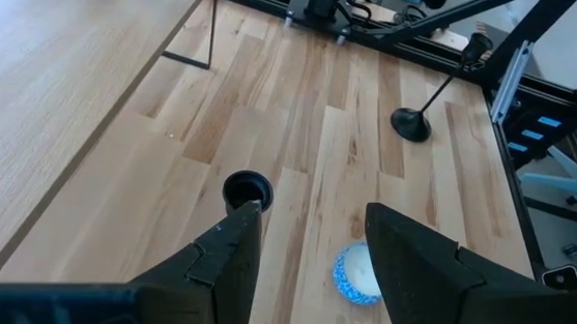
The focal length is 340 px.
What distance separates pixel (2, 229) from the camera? ~187 millimetres
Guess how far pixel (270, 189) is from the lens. ~220 millimetres
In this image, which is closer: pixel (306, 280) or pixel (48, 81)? Pixel (48, 81)
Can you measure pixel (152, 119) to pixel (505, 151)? ~580 millimetres
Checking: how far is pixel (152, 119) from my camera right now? ~439 millimetres
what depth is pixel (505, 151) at ~590 millimetres
